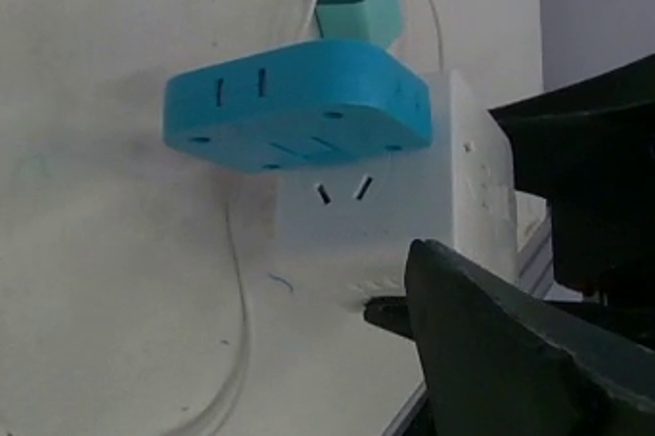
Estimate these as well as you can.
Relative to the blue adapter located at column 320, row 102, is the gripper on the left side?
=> yes
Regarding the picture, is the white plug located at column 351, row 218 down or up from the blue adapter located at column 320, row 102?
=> down
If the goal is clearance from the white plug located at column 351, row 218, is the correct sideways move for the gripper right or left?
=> left
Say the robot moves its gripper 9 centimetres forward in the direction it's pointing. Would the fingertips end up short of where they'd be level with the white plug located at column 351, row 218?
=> no
